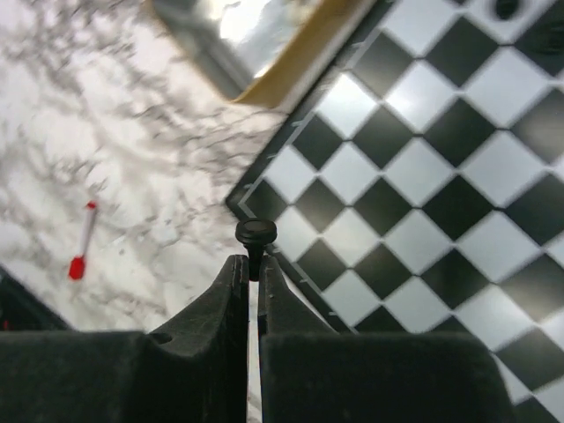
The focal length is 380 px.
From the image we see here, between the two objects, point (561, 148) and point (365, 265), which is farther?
point (365, 265)

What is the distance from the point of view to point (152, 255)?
39.2cm

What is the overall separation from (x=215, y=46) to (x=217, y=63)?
1.9 centimetres

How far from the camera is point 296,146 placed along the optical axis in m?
0.278

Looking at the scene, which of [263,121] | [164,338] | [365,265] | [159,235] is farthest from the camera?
[159,235]

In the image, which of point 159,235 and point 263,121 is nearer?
point 263,121

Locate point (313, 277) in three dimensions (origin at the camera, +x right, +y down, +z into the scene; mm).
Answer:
(23, 49, 289)

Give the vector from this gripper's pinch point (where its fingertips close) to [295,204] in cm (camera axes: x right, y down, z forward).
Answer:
(2.0, -2.5, 13.7)

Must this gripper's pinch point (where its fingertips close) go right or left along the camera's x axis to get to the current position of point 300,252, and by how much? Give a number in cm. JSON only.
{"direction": "right", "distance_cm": 2.4}

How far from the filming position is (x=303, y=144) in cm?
27.5

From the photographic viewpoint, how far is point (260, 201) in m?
0.301

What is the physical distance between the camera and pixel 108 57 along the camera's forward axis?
14.80 inches

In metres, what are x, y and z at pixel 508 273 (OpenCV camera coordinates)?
(0.133, 0.036, 0.227)

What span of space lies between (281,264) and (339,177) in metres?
0.084

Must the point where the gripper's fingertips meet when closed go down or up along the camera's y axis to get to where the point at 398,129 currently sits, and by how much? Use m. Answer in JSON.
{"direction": "up", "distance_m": 0.071}

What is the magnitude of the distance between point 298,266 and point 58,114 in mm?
337

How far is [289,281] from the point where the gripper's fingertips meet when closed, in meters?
0.157

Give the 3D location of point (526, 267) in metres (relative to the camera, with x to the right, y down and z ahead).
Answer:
(0.140, 0.032, 0.222)

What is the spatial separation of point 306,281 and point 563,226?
0.536ft

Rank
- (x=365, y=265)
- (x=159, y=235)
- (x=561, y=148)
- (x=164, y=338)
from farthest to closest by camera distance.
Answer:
(x=159, y=235) → (x=365, y=265) → (x=561, y=148) → (x=164, y=338)

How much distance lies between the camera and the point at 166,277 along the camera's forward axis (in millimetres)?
387

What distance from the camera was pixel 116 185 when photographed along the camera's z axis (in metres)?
0.401

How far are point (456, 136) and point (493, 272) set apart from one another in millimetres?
84

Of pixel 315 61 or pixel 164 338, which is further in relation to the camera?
pixel 315 61

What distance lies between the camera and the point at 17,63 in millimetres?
451

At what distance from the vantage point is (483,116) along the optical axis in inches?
8.65

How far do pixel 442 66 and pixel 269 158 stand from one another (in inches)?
5.12
